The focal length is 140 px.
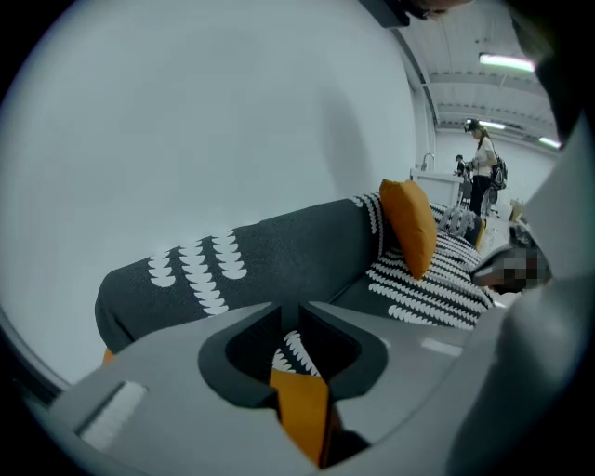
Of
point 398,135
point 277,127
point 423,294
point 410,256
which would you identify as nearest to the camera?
point 277,127

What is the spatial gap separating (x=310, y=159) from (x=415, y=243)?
478mm

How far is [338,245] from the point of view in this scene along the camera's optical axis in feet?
1.381

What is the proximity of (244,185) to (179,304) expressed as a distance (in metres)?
0.276

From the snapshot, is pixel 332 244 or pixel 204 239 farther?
pixel 332 244

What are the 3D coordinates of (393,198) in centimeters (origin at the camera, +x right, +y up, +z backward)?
(36.6, 14.8, -46.0)

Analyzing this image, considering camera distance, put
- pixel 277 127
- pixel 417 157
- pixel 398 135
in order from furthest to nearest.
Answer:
pixel 417 157
pixel 398 135
pixel 277 127

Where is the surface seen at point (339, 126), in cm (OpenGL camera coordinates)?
(15.7, 40.7, -42.5)

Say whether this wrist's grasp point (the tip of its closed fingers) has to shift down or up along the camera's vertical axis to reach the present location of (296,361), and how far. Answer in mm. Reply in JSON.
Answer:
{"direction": "down", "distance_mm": 241}

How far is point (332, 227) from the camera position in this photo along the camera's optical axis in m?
0.403

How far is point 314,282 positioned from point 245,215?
0.817ft

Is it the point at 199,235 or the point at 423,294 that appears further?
the point at 423,294

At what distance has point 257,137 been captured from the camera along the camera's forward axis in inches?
11.24

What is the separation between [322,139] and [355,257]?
41.8cm

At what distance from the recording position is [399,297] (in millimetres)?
384

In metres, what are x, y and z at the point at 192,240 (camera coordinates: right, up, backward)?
(-0.221, -0.006, -0.258)

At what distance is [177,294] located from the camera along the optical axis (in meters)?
0.194

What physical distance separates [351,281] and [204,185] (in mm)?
537

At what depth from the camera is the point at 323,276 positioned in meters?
0.392

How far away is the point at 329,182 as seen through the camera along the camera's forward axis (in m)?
0.449

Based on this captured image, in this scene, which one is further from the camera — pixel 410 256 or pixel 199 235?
pixel 410 256

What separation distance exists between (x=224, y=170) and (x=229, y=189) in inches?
1.64

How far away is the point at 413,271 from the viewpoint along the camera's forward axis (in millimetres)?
451

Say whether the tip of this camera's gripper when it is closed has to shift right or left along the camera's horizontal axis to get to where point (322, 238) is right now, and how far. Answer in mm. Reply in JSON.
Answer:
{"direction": "right", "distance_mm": 61}

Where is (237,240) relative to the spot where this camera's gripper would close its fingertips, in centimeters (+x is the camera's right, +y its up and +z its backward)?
(-12.6, 4.8, -15.6)

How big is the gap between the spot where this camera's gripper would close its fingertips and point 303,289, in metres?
0.256

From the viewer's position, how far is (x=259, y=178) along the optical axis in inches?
12.37
